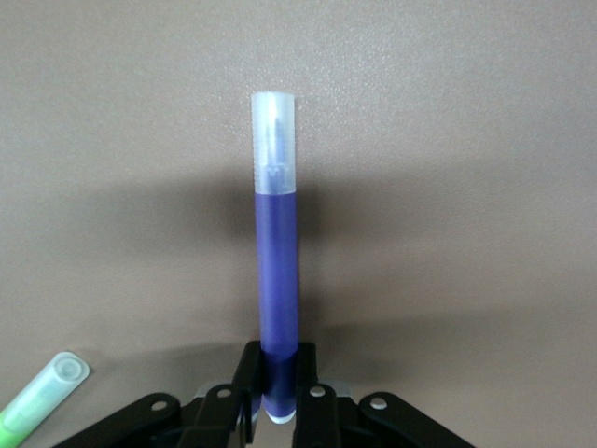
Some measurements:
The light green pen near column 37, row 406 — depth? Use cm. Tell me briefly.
About 15.1 cm.

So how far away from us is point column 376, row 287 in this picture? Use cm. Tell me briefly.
Depth: 14.9 cm.

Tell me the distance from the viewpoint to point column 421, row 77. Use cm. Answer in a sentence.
It's about 12.9 cm away.

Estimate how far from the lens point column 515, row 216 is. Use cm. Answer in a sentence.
The camera is 14.1 cm from point column 515, row 216.

